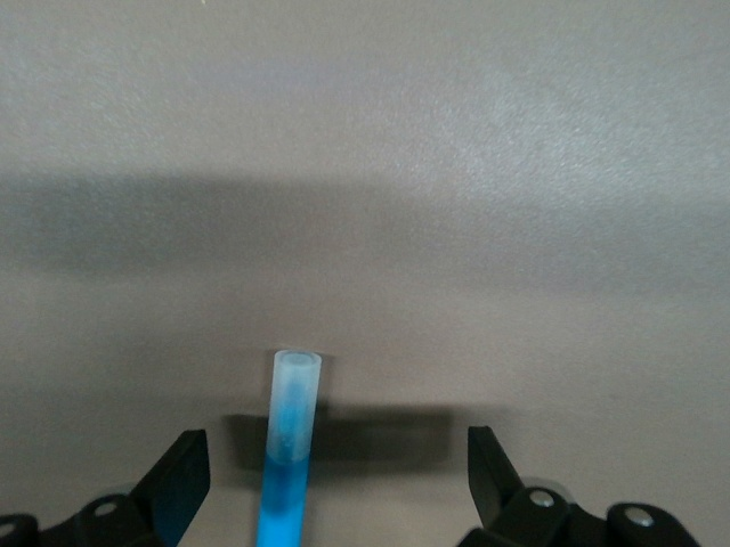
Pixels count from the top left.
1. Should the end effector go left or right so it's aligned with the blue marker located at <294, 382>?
Confirmed: left.
